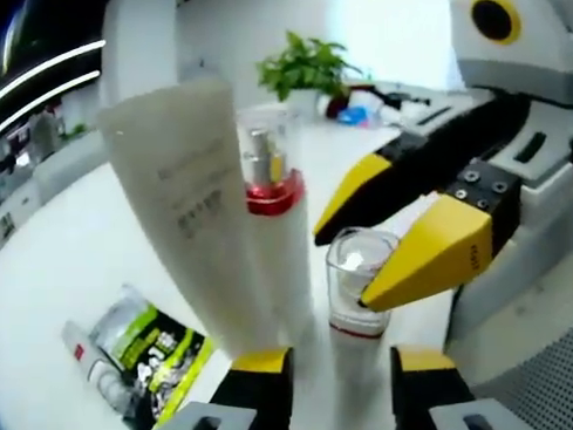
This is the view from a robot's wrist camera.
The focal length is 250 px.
(1) The point at (x=441, y=393) is it farther from camera than the green potted plant at (x=307, y=70)?
Solution: No.
(2) Find the distance between the point at (x=188, y=56) and the camera. Measure in inches.
Solution: Approx. 102.5 in.
(3) Report the point-to-point distance between the point at (x=151, y=72) and the green potted plant at (x=307, y=70). Measure in inches.
Solution: Approx. 89.1 in.
(4) The point at (x=151, y=72) is how far from the camera, in inches?
Solution: Approx. 80.3 in.
(5) Depth of the point at (x=217, y=57) from the viewer, in inches?
Solution: Approx. 97.2 in.
(6) In the actual world, the point at (x=188, y=56) is how far from the point at (x=413, y=373), in inches?
Solution: Approx. 142.0 in.
